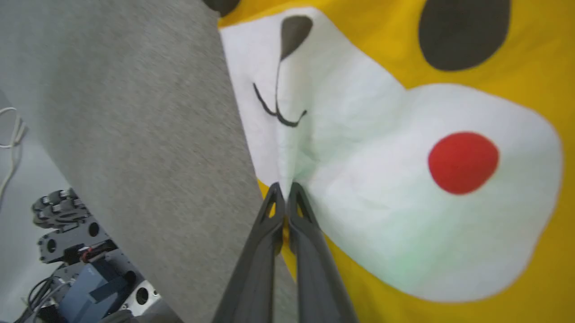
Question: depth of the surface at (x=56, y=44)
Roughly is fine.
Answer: 7 inches.

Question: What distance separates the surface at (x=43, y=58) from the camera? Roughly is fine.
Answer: 7 inches, roughly.

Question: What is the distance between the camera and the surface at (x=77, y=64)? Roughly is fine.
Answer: It's 6 inches away.

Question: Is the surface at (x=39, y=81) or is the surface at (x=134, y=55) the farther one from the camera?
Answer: The surface at (x=39, y=81), by depth.

